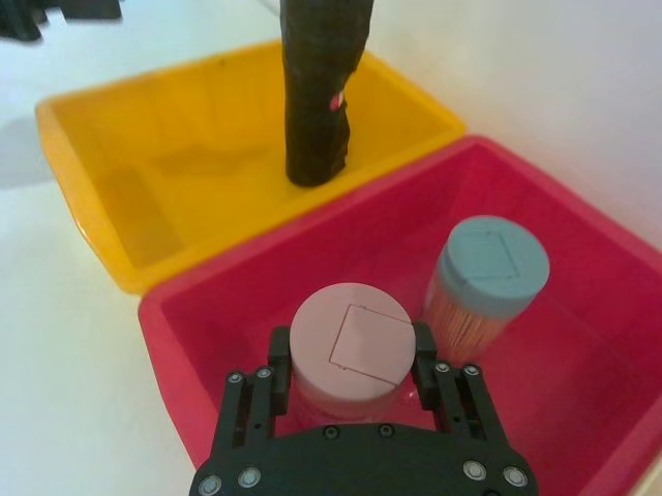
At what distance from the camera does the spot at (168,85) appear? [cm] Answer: Looks like 29.8 cm.
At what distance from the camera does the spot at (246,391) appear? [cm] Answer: Looks like 14.2 cm.
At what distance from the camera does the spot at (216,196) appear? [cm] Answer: Looks like 31.3 cm.
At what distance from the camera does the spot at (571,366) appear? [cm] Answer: Looks like 24.6 cm.
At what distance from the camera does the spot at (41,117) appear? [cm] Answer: Looks like 25.4 cm.
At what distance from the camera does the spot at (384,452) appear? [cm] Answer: Looks like 10.3 cm.
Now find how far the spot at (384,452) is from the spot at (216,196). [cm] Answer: roughly 25.1 cm
